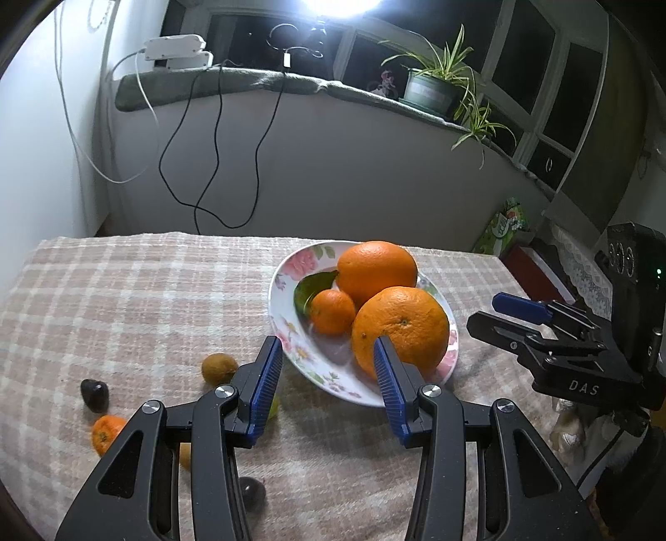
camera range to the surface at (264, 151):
47.0 cm.
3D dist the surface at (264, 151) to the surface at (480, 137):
47.5 cm.
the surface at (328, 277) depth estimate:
24.1 cm.
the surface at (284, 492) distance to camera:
11.9 cm.
